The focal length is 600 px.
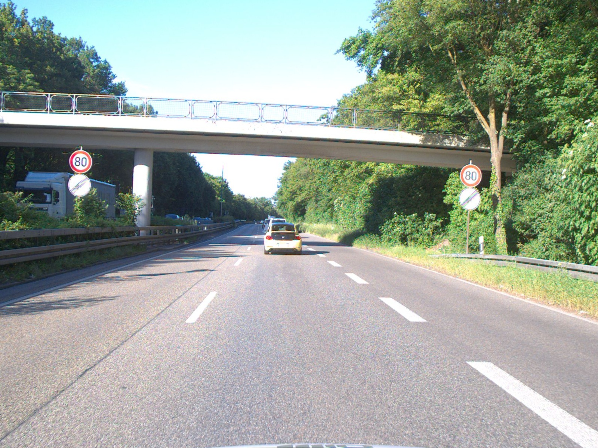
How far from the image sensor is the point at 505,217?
73.0 ft

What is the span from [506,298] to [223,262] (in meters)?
12.1

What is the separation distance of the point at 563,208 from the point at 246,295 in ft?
29.7

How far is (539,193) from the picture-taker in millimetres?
23384

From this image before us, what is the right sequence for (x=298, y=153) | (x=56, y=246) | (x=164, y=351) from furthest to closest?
(x=298, y=153)
(x=56, y=246)
(x=164, y=351)

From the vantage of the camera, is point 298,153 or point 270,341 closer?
point 270,341

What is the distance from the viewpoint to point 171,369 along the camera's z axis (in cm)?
635

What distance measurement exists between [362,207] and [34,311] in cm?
3757

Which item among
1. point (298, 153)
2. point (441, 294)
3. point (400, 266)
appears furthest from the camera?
point (298, 153)

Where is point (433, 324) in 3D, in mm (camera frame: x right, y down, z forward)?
(2141, 1521, 9612)

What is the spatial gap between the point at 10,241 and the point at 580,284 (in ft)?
42.8

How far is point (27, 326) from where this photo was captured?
8766mm

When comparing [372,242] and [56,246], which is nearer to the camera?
[56,246]

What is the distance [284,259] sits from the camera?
2533 centimetres

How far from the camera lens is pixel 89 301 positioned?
11.5m

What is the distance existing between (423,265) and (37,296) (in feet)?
47.7

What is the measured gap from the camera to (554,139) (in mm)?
22319

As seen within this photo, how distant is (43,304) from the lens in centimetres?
1096

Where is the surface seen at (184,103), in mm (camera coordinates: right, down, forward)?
(-5835, -5863, 30665)

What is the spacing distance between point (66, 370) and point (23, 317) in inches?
148

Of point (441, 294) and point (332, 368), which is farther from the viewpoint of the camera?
point (441, 294)

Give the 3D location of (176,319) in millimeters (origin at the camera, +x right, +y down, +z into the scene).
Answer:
(-1941, 1448, 9580)

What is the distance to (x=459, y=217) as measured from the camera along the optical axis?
2879cm
